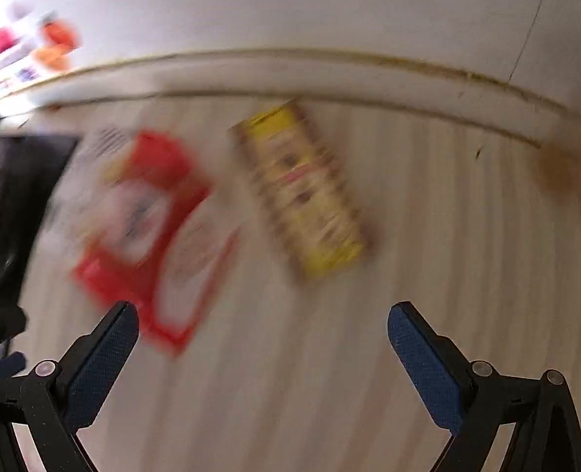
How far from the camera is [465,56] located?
0.205m

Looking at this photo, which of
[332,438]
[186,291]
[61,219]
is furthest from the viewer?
[61,219]

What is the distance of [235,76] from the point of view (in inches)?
10.96

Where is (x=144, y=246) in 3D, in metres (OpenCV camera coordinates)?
(-0.125, 0.010, 0.240)

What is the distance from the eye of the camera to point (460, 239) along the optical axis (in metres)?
0.227

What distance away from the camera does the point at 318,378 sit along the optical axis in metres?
0.214

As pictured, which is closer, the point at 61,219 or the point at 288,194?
the point at 288,194

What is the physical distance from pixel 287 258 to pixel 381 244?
77 millimetres

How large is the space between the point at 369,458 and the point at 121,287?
0.838 feet

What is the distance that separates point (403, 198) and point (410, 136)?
0.212 feet

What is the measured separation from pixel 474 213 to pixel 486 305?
0.262 feet

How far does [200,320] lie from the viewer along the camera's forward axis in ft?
0.770

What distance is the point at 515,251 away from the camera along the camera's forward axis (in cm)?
21.5

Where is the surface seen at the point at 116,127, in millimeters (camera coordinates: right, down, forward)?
(-226, -142, 331)

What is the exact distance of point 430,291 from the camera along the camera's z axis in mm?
221

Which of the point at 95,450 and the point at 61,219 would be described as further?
the point at 61,219

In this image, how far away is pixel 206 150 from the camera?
0.290 m
